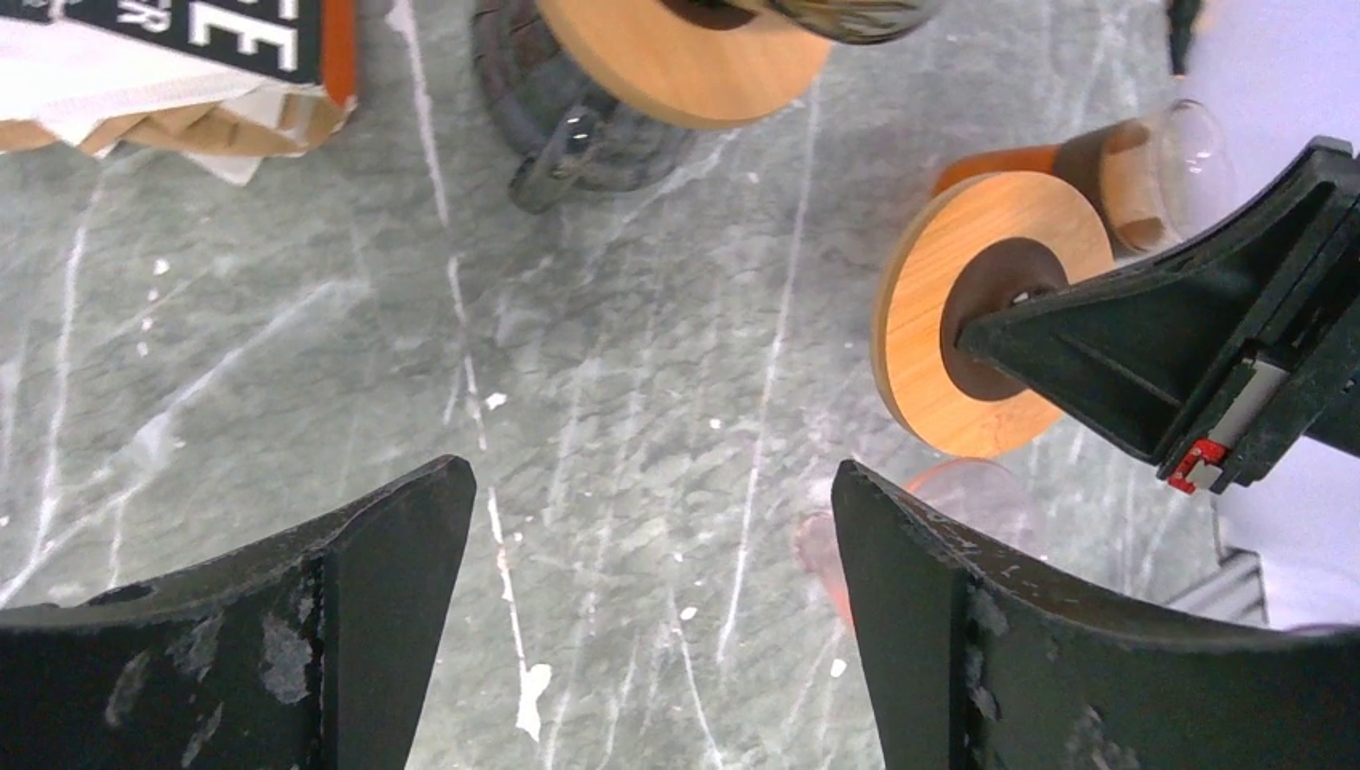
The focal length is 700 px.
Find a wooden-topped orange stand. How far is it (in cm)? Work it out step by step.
Position in the image: (1003, 241)
Endpoints: (935, 447), (1032, 172)
Size in pixels = √((1032 − 935)² + (447 − 172)²) = 292 px
Actual size ≈ 11.7 cm
Distance from the camera = focal length × actual size ÷ size in pixels = 700 × 11.7 ÷ 292 = 28.0 cm
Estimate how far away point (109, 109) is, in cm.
21.2
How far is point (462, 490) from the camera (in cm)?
14.4
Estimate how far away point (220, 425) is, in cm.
25.2
